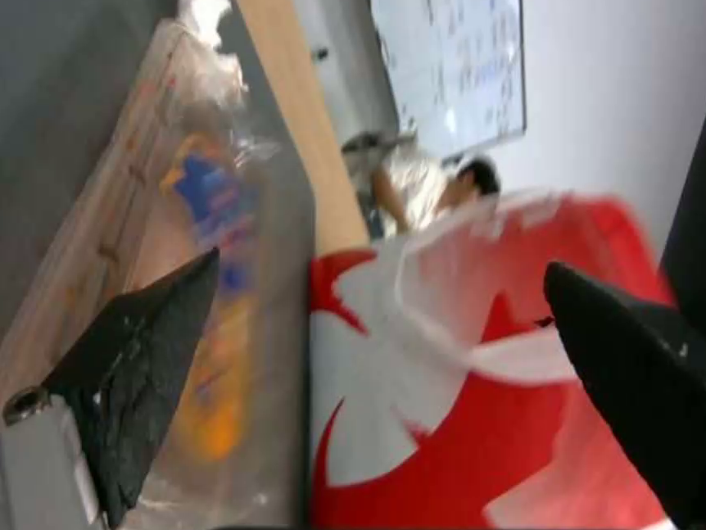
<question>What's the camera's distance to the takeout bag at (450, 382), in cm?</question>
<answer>29.1</answer>
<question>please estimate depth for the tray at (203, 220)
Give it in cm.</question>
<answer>25.9</answer>
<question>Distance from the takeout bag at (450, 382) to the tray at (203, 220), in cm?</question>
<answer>19.3</answer>
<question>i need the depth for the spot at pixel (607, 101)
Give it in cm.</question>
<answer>291.8</answer>
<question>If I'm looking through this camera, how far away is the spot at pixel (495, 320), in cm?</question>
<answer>28.7</answer>
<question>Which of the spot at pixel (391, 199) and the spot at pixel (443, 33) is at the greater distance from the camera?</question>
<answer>spot at pixel (443, 33)</answer>
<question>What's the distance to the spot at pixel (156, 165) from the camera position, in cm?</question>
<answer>22.4</answer>
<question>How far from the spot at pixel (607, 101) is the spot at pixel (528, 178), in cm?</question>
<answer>66.6</answer>
